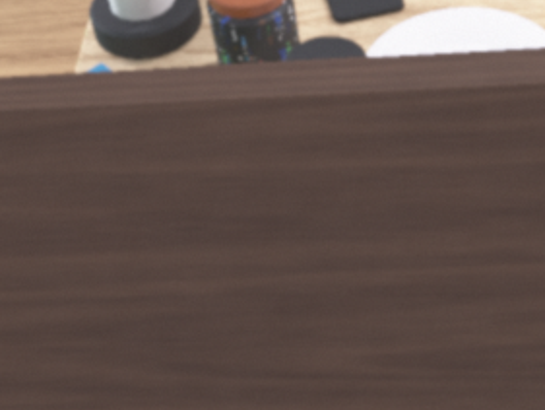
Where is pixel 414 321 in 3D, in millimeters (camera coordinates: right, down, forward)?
(61, 50, 571)

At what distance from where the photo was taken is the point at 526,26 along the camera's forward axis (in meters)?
1.321

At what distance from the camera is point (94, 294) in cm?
57.4

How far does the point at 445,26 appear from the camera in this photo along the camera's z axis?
4.408 ft

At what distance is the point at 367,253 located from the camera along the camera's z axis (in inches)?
21.39

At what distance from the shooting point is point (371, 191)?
51.8 cm

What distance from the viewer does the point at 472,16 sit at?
134.5 centimetres

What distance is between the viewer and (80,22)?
2621mm

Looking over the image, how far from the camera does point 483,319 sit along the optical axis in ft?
1.861

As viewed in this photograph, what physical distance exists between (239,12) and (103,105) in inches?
30.13

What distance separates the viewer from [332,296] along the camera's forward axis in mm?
564

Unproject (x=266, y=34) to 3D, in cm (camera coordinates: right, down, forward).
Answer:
(-0.5, -16.0, 126.4)

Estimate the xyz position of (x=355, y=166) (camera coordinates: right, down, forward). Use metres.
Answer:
(0.032, -0.015, 0.509)
